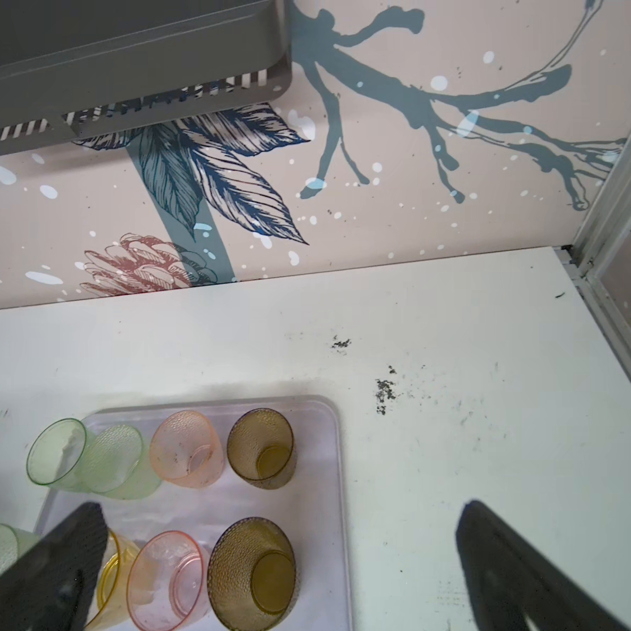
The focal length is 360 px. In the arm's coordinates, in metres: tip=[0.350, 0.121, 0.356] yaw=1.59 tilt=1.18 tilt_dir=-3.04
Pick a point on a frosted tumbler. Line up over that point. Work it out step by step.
Frosted tumbler: pixel (200, 464)
Spot straight below the gripper: (352, 604)
Offset right in the picture ≈ -0.157 m
Offset up in the picture ≈ 0.124 m
Picture right, in the arm's axes = (cos(yaw), sin(yaw)) = (cos(1.59), sin(1.59)) = (-0.019, 1.000)
Picture up, in the arm's axes = (-sin(yaw), cos(yaw)) = (-1.000, -0.019)
Move = offset right * picture right + offset up * picture up = -0.157 * (-0.019, 1.000) + 0.124 * (-1.000, -0.019) = (-0.121, -0.159) m
Target = tip + move = (0.350, 0.121) + (-0.121, -0.159) = (0.229, -0.038) m
Distance to move = sqrt((-0.121)^2 + (-0.159)^2) = 0.200 m
Lined up already (within 0.02 m)? 0.200 >= 0.02, so no
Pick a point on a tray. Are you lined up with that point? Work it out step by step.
Tray: pixel (302, 506)
Spot straight below the gripper: (352, 604)
Offset right in the picture ≈ -0.044 m
Offset up in the picture ≈ 0.084 m
Picture right, in the arm's axes = (cos(yaw), sin(yaw)) = (cos(1.59), sin(1.59)) = (-0.019, 1.000)
Picture up, in the arm's axes = (-sin(yaw), cos(yaw)) = (-1.000, -0.019)
Move = offset right * picture right + offset up * picture up = -0.044 * (-0.019, 1.000) + 0.084 * (-1.000, -0.019) = (-0.083, -0.046) m
Target = tip + move = (0.350, 0.121) + (-0.083, -0.046) = (0.267, 0.075) m
Distance to move = sqrt((-0.083)^2 + (-0.046)^2) = 0.095 m
Lined up (within 0.02 m)? 0.095 >= 0.02, so no
